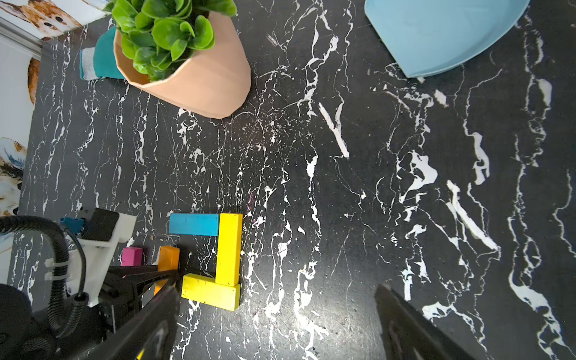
**Question:** Is it a move to the right to line the TCP up with the teal block at pixel x=187, y=224? Write 1 for yes and 0 for no.
**Answer:** 0

**Question:** How far ahead along the tool axis is the pink block at pixel x=130, y=253 from the TCP in m?
**Answer:** 0.190 m.

**Question:** tcp to the orange block at pixel x=169, y=255 along the approach axis, how far
(in m)
**Answer:** 0.163 m.

**Question:** Estimate how far the pink block at pixel x=130, y=253 sits to the left or right of the gripper tips. (in m)
**Answer:** Left: 0.253 m.

